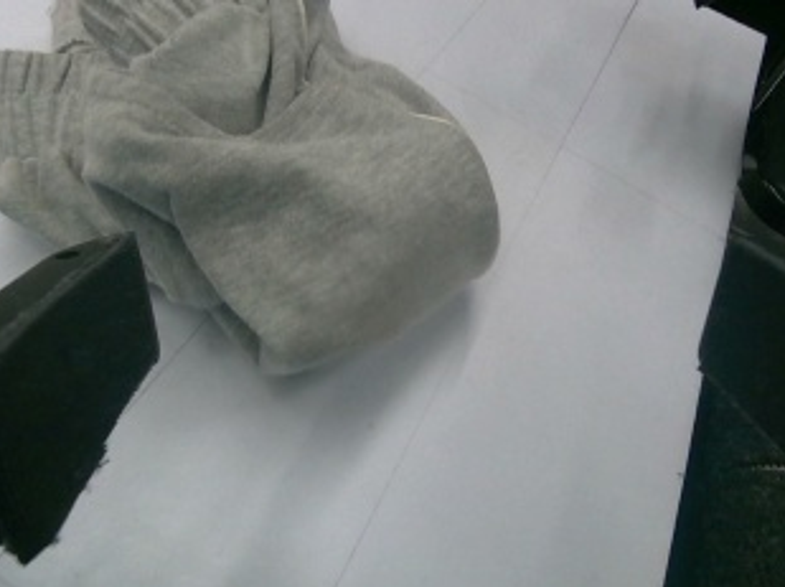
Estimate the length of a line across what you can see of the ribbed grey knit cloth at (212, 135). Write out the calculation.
Physical size ≈ 18.9 cm
Endpoints: (55, 40), (461, 286)
Size in the image = √((461 − 55)² + (286 − 40)²) = 475 px
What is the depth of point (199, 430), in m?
0.195
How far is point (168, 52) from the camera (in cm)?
14.8
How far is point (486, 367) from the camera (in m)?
0.234
